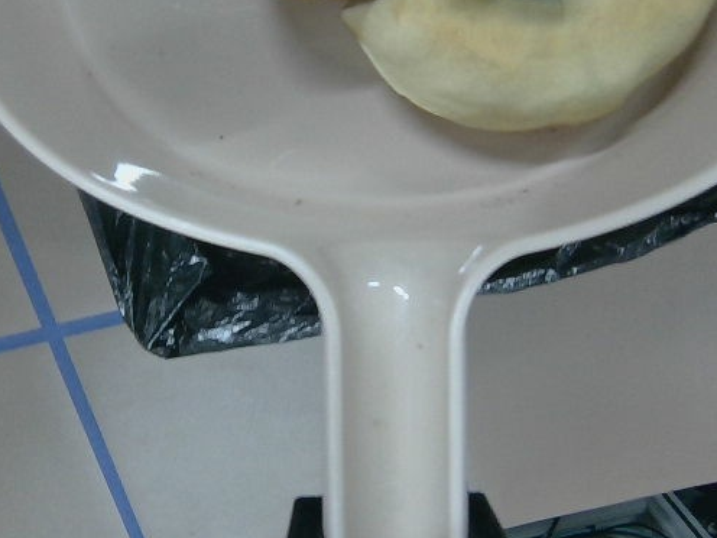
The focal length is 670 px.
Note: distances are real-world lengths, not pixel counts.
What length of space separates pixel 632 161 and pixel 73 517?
1.433 feet

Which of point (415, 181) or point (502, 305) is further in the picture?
point (502, 305)

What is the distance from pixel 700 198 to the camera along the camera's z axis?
0.944 ft

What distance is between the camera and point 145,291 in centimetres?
30.0

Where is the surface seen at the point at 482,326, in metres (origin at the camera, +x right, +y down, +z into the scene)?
(0.081, 0.038, 0.441)

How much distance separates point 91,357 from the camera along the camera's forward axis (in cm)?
42.3

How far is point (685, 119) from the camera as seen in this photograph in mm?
178

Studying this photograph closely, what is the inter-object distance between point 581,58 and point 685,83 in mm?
30

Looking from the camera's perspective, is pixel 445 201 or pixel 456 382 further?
pixel 445 201

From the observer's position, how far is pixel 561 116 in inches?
7.59

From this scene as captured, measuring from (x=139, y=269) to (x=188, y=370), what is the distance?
0.15 meters

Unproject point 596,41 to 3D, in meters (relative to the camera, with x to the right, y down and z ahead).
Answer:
(0.066, -0.063, 0.190)

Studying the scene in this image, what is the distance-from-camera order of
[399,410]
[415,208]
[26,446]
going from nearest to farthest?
1. [399,410]
2. [415,208]
3. [26,446]

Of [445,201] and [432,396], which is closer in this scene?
[432,396]

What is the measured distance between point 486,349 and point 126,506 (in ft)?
0.89

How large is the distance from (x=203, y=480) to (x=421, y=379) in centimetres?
36.2

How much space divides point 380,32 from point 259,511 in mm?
369

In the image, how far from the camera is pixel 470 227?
164mm

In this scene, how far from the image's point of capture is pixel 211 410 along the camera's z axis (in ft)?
1.45

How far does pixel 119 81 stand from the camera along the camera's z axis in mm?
193

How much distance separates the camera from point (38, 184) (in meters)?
0.39

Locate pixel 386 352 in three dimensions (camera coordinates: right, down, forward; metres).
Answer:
(0.006, 0.017, 0.140)

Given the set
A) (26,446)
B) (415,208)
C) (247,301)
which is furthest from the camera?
(26,446)
